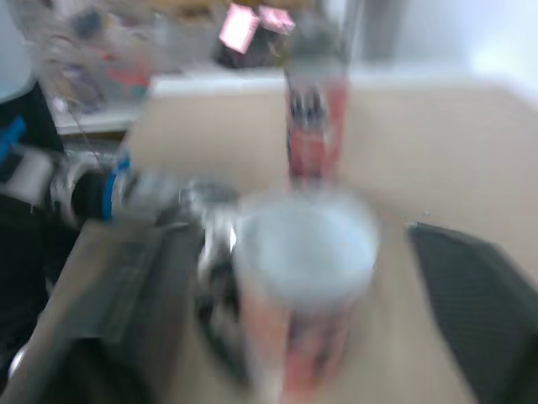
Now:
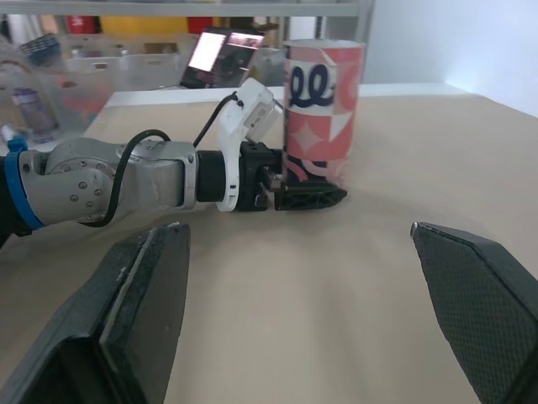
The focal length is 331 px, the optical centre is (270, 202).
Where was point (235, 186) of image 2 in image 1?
moved
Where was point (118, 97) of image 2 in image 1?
[161, 85]
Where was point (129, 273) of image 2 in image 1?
on the gripper
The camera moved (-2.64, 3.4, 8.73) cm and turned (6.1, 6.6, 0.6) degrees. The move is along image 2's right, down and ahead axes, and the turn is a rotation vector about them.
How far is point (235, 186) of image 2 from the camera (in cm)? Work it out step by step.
In image 1: it moved, so can't triangulate
Estimated depth ≈ 29.1 cm
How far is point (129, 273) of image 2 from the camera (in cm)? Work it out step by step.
In image 1: it moves with the camera, so can't triangulate
Estimated depth ≈ 6.5 cm
